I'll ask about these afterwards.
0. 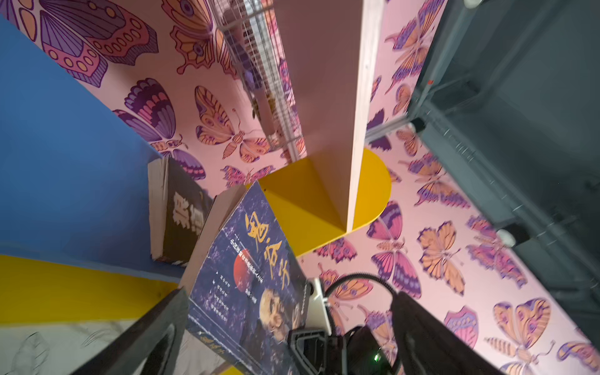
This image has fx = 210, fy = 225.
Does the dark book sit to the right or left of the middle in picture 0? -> left
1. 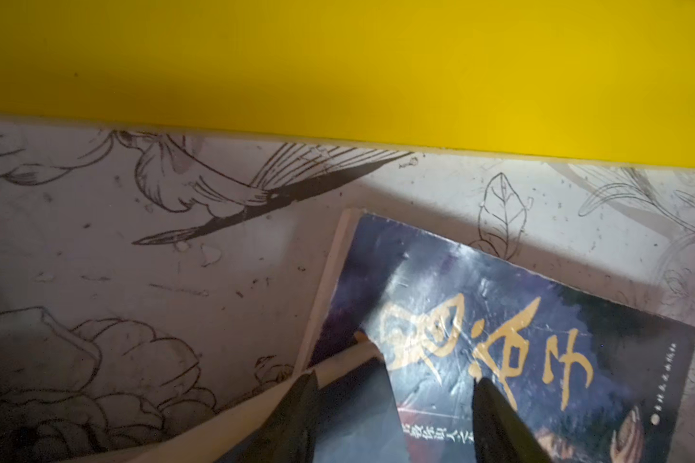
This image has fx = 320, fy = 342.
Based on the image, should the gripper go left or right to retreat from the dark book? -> left
